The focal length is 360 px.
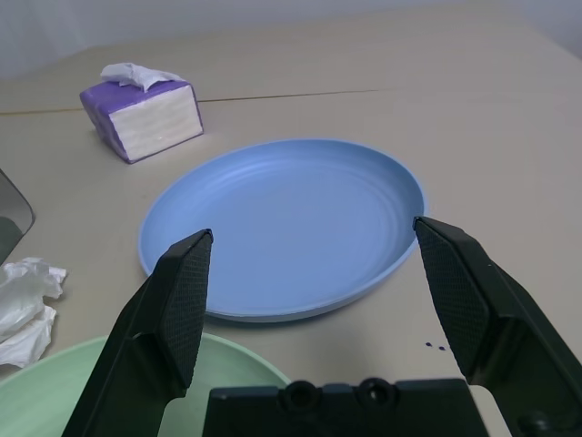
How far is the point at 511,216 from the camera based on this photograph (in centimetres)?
24.8

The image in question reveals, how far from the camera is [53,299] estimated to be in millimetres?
244

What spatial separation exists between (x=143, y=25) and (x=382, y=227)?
94.0 centimetres

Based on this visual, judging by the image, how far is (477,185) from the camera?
0.920 ft

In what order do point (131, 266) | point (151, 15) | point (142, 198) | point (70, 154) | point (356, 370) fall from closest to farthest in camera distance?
point (356, 370)
point (131, 266)
point (142, 198)
point (70, 154)
point (151, 15)

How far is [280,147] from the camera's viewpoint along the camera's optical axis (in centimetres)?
33.1

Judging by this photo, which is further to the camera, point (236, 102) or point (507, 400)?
point (236, 102)

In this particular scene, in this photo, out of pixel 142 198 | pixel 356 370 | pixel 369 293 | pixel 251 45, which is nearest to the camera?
pixel 356 370

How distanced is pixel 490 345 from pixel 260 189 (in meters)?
0.240

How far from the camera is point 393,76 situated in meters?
0.492

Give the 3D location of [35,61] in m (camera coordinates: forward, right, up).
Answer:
(1.022, -0.726, 0.453)

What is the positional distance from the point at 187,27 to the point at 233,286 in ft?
2.881

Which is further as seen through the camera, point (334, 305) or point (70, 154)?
point (70, 154)

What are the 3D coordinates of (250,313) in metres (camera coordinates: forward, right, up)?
(0.188, -0.019, -0.050)

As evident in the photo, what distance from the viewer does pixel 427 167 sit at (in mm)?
308

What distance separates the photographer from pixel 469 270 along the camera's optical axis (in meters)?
0.090

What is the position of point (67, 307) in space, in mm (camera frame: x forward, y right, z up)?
(236, -146, -59)

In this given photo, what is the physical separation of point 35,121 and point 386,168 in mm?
562

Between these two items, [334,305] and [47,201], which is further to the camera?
[47,201]

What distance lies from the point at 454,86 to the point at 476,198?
229 millimetres

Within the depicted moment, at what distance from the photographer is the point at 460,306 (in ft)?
0.306

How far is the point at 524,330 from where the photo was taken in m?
0.075

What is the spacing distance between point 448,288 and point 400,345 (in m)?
0.100
